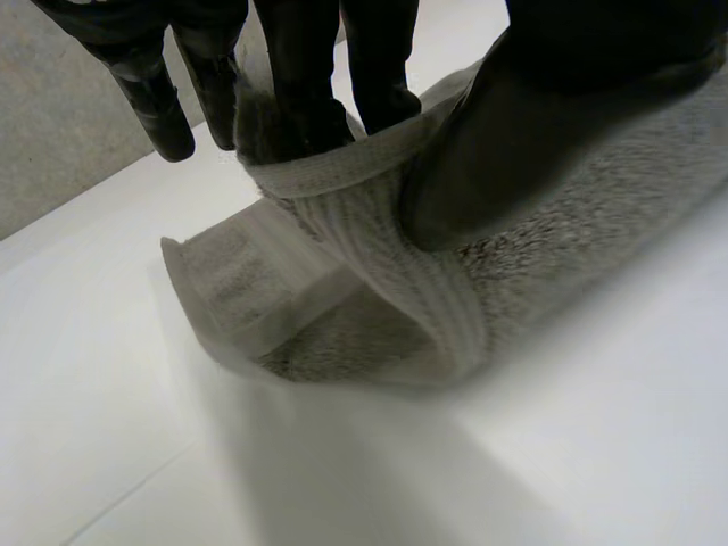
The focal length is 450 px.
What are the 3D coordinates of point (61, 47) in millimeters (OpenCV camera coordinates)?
(-378, -287, 552)

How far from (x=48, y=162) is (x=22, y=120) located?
2.21 inches

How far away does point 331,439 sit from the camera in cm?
22.2

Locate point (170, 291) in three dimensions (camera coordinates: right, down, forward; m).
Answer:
(-0.154, 0.012, 0.350)

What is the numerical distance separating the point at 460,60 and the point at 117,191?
1.538ft

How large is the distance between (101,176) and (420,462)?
0.633 metres

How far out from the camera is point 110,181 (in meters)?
0.614

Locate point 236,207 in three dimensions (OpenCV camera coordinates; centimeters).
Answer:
(-12.2, -6.5, 42.1)

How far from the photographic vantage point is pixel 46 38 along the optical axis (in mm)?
541

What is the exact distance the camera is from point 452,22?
0.660 meters

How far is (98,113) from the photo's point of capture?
60.1 cm

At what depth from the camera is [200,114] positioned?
2.190 ft

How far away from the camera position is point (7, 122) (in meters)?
0.553

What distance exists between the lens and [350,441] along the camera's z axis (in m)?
0.218

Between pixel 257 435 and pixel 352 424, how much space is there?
0.053 metres

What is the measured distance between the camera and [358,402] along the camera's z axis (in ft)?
0.761

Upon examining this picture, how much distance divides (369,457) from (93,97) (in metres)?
0.619

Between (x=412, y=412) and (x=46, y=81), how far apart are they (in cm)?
62.6
